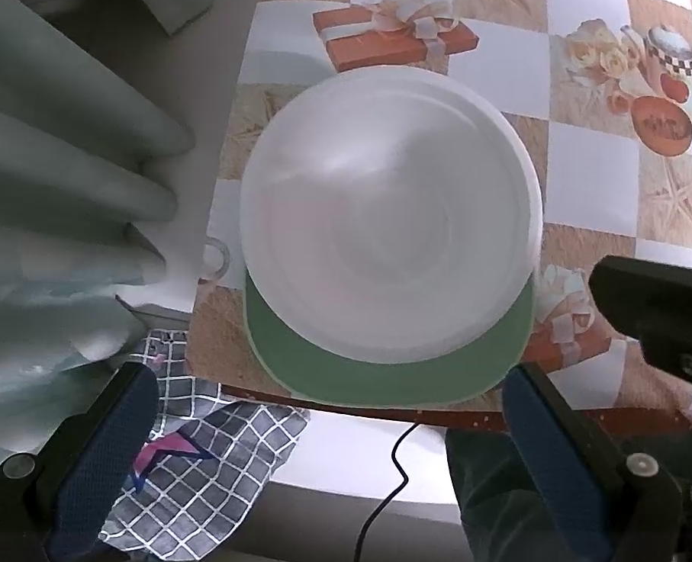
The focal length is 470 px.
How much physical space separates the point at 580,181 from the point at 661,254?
0.068 meters

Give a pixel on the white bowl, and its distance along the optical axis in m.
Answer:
(391, 217), 0.219 m

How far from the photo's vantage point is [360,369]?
0.641ft

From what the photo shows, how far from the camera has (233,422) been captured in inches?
27.44

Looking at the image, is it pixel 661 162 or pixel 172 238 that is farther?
pixel 172 238

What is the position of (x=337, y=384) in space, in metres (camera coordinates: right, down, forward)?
(-0.003, 0.044, 0.196)

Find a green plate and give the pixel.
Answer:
[387,370]

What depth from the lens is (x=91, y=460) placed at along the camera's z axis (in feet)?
0.249

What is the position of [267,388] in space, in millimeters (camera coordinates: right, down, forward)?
(-41, 58, 244)

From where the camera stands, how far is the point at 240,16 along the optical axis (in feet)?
2.475

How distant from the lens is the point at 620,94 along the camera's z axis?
231 millimetres

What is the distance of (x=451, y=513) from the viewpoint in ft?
2.376

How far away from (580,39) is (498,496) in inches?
15.03

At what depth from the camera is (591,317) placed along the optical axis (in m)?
0.233

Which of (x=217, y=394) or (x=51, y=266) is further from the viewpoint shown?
(x=217, y=394)

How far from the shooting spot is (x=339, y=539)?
2.267ft

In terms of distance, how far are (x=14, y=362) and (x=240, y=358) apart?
1.215 feet

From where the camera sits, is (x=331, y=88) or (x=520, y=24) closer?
(x=331, y=88)

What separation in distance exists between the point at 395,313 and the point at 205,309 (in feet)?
0.363
